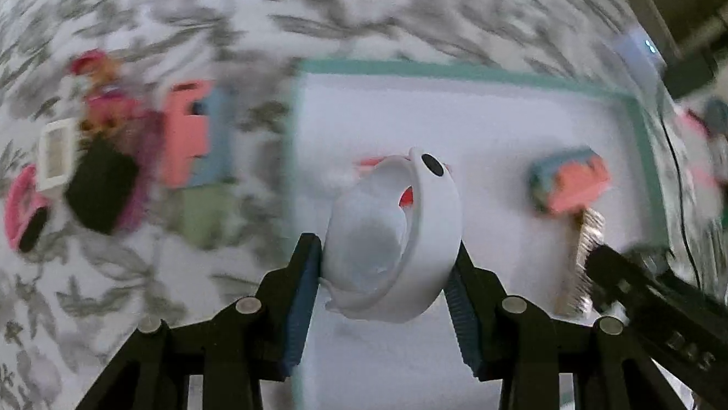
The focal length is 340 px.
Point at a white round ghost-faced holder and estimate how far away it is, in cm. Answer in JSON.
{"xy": [427, 212], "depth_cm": 9.7}
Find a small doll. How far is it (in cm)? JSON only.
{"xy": [99, 85], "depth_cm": 17.3}
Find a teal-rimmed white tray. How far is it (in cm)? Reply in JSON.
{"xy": [433, 69], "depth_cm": 21.3}
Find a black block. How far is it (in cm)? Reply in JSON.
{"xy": [102, 191], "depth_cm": 14.1}
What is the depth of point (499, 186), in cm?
21.9
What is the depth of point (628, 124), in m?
0.251
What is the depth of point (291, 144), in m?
0.176
